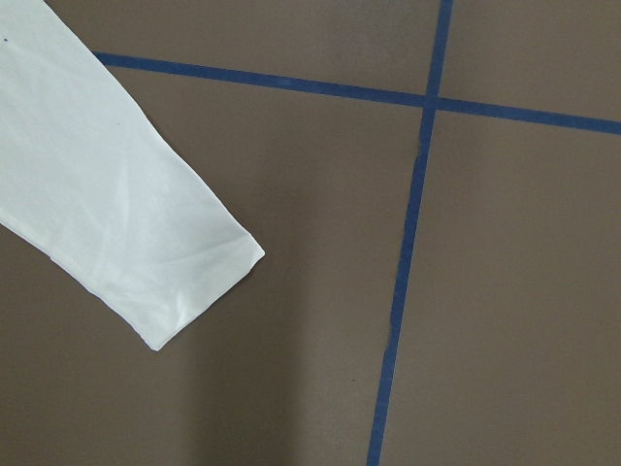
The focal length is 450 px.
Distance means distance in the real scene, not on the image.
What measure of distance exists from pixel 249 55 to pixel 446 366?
303 millimetres

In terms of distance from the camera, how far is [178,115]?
0.379 metres

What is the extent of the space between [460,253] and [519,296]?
0.058 metres

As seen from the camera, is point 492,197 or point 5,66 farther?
point 5,66

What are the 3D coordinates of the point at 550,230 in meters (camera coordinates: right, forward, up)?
(0.192, 0.360, 0.001)

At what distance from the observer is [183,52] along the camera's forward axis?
14.90 inches

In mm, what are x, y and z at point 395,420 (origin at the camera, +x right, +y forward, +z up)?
(69, 367, -155)

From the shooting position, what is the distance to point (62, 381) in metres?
0.385

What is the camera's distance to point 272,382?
0.374 meters

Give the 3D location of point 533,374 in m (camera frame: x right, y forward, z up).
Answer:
(0.178, 0.361, -0.115)

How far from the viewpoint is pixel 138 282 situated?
0.379m

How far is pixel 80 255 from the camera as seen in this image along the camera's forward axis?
1.255 feet

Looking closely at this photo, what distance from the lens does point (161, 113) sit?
38.0 centimetres

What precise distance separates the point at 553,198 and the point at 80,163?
394 mm

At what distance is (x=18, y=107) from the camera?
387mm

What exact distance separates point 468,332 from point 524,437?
0.095 m

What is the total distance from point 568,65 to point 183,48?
0.315 meters

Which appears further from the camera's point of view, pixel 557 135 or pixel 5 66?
pixel 5 66

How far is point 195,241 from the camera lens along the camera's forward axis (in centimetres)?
37.6

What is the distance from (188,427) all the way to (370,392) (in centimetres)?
15.5
